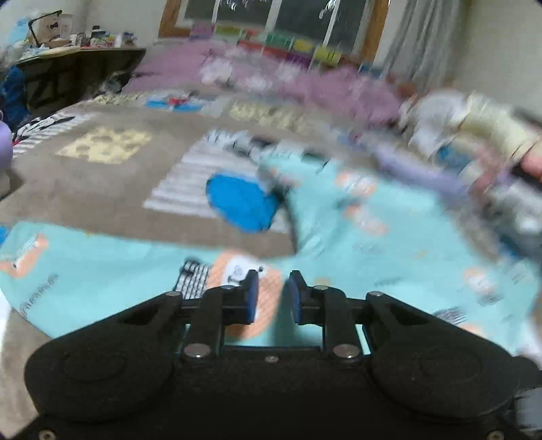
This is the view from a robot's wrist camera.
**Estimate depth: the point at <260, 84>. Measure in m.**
roughly 1.235 m

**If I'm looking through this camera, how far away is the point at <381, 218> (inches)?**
roughly 13.3 in

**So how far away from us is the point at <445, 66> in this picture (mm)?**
roughly 1418 mm

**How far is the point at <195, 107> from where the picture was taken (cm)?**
roughly 68.4 cm

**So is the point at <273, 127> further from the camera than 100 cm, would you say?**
no

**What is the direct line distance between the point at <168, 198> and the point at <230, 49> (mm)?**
roughly 1469 mm

